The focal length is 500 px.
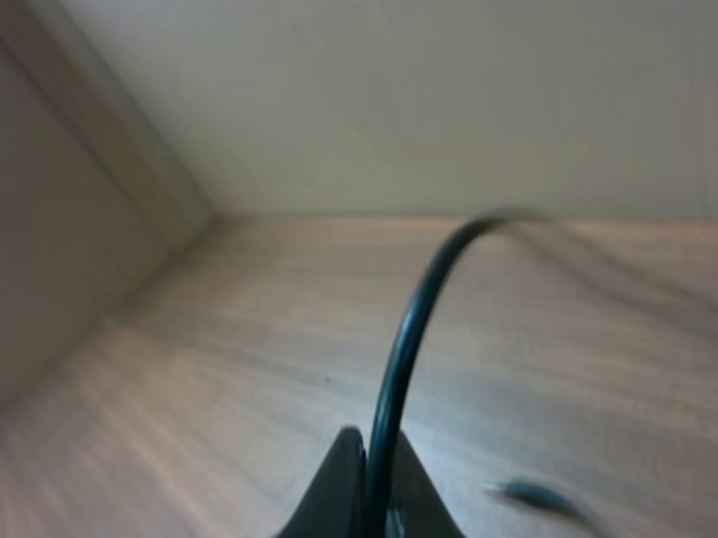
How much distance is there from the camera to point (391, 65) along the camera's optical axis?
46.9 centimetres

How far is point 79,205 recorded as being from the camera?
0.815 metres

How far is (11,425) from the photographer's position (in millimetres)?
703

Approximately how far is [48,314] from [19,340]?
0.177ft

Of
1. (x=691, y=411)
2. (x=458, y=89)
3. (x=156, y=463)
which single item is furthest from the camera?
(x=156, y=463)

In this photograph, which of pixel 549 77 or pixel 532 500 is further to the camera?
pixel 549 77

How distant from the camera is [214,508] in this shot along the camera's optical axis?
0.397 metres

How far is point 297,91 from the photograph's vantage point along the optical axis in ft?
1.895

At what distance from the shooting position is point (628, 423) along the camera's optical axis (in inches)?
11.26

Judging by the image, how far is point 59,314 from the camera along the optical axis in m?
0.808

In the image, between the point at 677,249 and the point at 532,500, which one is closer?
the point at 532,500

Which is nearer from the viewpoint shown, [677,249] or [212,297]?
[677,249]

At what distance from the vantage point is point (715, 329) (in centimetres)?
30.2

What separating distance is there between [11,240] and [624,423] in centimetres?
83.9

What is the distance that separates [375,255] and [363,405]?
0.685ft

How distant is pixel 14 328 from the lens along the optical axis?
772mm

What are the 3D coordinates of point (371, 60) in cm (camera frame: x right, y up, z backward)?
(1.2, 20.1, -47.9)

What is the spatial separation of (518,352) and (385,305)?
0.521ft

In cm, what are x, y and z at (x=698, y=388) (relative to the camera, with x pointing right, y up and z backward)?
(19.7, -6.9, -28.0)

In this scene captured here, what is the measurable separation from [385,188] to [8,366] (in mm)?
639

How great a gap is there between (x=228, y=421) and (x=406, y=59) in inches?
14.77

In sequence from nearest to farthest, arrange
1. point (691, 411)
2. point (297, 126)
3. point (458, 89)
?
point (691, 411) < point (458, 89) < point (297, 126)

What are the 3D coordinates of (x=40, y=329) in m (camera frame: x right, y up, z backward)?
(-0.499, -0.095, -0.794)
